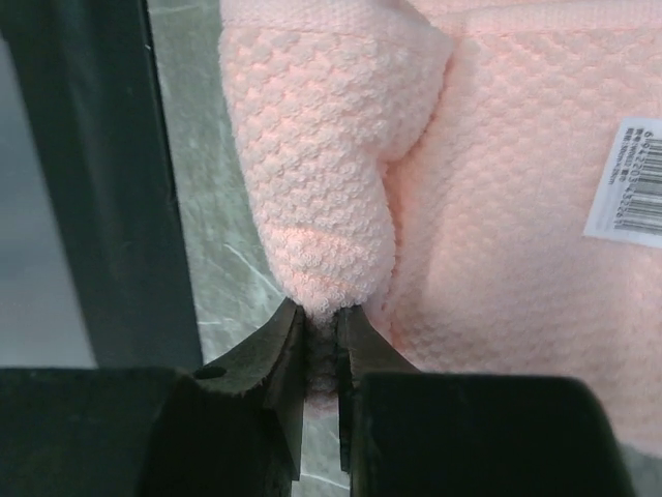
The distance from the fingertips to the small white tag is four inches.
The separation between the fingertips and the pink towel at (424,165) measures two inches.
